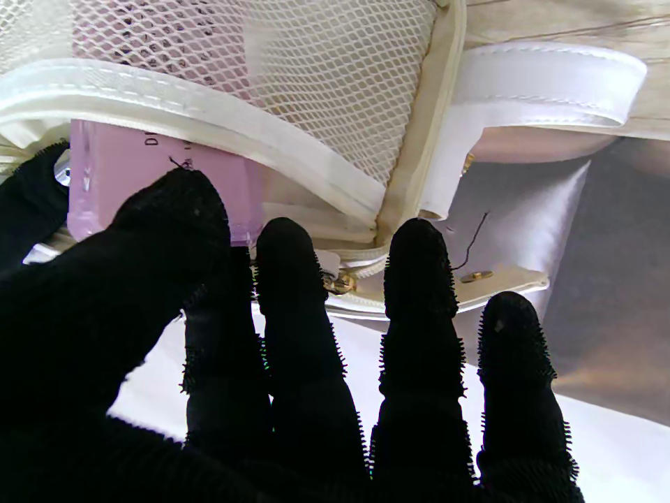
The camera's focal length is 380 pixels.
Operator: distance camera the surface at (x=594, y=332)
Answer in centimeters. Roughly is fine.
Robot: 31 cm
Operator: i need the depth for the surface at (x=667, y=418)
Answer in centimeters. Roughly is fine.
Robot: 28 cm
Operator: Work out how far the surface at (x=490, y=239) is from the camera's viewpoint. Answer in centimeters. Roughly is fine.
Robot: 36 cm
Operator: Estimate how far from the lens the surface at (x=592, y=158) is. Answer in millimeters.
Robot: 331 mm
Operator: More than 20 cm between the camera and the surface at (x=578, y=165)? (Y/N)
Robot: Y
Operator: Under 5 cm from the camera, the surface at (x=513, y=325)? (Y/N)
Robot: N
